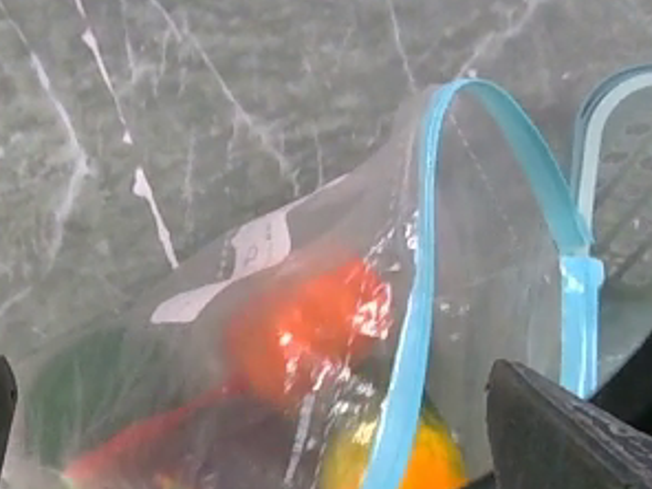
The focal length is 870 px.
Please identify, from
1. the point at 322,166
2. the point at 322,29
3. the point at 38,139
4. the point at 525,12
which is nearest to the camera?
the point at 38,139

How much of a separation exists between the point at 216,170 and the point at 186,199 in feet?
0.098

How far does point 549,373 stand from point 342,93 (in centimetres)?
31.0

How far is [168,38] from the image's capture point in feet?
1.950

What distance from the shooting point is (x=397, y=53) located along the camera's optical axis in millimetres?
637

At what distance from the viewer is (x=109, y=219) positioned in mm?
516

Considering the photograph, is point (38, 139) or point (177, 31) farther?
point (177, 31)

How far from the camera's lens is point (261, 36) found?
0.615m

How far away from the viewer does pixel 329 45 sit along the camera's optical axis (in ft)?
2.052

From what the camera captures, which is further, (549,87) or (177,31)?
(549,87)

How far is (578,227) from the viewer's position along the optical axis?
36.2cm

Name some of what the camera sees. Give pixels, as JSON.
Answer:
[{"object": "zip-top bag", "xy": [241, 278]}]

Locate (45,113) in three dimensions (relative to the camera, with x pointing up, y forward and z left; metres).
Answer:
(0.083, 0.542, 0.179)

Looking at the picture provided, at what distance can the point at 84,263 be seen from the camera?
498mm

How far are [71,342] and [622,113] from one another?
12.16 inches

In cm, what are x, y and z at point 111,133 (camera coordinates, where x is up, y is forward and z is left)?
(7.1, 54.6, 13.7)

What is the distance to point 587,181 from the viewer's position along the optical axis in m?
0.390

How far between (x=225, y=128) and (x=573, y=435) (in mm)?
483
